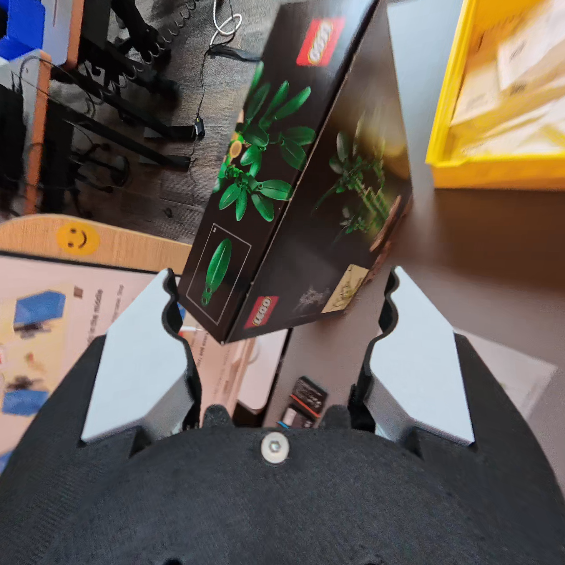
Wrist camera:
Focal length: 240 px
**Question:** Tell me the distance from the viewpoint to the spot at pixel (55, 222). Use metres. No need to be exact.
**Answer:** approx. 0.17 metres

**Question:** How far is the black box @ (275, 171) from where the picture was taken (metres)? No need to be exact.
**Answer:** approx. 0.13 metres

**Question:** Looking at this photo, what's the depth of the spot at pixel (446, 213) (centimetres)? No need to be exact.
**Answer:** approx. 31 centimetres

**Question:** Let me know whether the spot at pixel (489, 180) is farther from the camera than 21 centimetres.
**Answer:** yes

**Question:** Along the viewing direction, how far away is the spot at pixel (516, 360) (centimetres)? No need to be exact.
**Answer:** approx. 28 centimetres

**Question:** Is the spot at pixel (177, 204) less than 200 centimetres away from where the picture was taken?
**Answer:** yes

